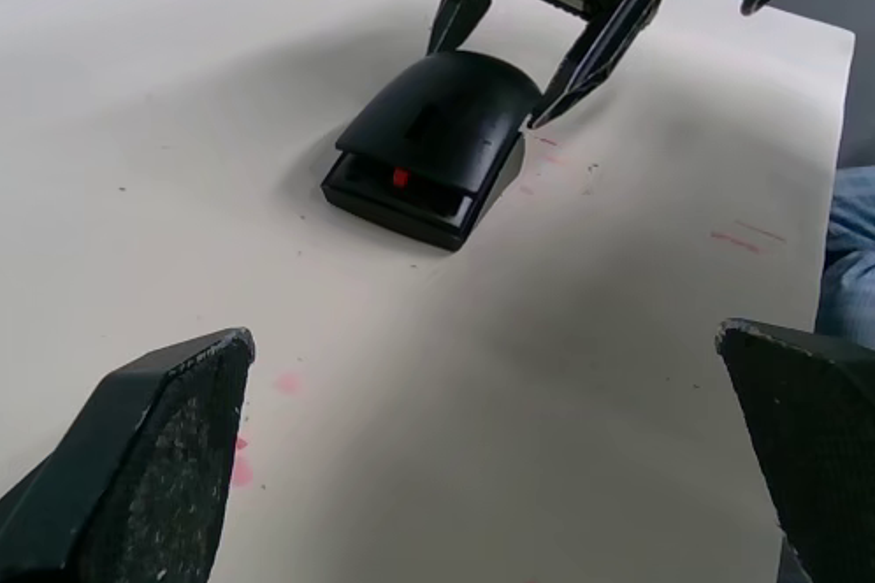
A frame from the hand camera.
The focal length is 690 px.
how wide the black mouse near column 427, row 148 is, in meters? 0.060
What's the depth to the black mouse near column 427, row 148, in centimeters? 25.4
